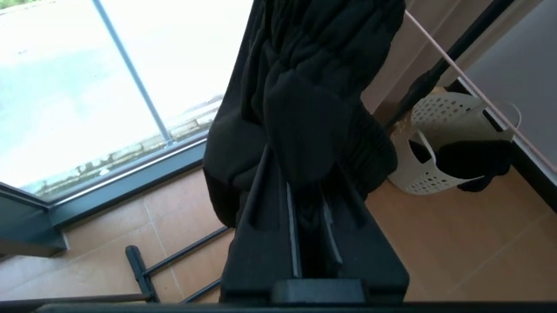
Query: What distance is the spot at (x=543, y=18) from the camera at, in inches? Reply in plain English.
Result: From where the picture was taken, the spot at (x=543, y=18) is about 44 in away.
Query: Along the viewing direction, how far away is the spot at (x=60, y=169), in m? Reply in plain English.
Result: Looking through the camera, the spot at (x=60, y=169) is about 1.05 m away.
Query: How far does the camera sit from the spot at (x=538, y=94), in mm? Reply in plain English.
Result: Along the camera's viewing axis, the spot at (x=538, y=94) is 1236 mm out.
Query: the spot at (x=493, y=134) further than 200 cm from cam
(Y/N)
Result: N
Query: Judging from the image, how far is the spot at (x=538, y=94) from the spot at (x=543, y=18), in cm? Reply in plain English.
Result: Taking depth into account, the spot at (x=538, y=94) and the spot at (x=543, y=18) are 31 cm apart.
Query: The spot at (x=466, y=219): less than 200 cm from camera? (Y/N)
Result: Y
